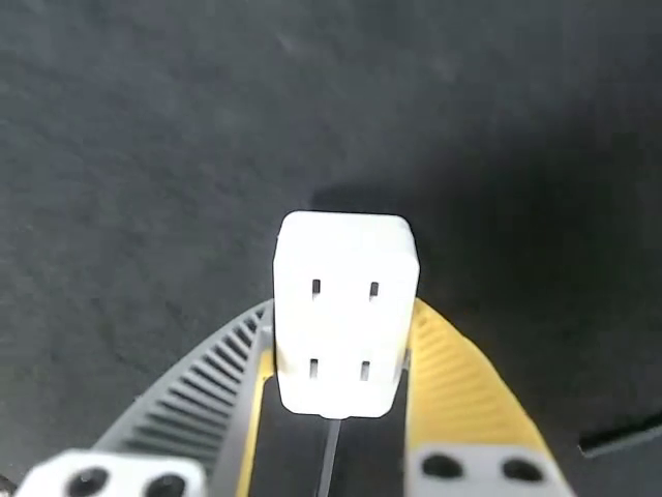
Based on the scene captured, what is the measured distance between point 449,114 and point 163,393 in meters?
0.080

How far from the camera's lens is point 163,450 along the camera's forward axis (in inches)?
3.10

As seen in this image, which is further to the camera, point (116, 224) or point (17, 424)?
point (17, 424)

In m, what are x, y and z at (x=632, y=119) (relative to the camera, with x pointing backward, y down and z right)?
(-0.096, -0.025, 0.064)

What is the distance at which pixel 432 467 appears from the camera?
0.250 ft

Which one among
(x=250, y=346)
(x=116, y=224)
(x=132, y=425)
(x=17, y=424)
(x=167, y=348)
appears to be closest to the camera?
(x=132, y=425)

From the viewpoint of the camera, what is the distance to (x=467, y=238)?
116 mm

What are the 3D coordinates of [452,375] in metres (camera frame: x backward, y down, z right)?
(-0.096, 0.027, 0.027)

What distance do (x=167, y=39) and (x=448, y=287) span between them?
0.089 metres

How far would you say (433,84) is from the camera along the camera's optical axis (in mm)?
96

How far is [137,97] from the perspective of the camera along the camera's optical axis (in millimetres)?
105

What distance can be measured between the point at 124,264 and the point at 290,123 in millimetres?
65

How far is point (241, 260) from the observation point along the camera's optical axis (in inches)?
5.02

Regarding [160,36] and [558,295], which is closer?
[160,36]

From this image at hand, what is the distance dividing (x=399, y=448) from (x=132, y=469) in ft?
0.388

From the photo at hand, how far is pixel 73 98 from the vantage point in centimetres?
10.7

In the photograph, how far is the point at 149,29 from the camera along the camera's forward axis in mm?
97

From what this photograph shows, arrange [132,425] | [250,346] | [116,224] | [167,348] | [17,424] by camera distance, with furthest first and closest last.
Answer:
[17,424] → [167,348] → [116,224] → [250,346] → [132,425]

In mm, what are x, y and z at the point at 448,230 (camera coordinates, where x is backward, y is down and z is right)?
(-115, -3, 32)

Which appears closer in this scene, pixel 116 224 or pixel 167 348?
pixel 116 224

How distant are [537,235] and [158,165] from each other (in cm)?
9.3

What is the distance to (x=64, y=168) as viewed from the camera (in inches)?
4.65

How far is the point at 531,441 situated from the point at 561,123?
6.2 centimetres
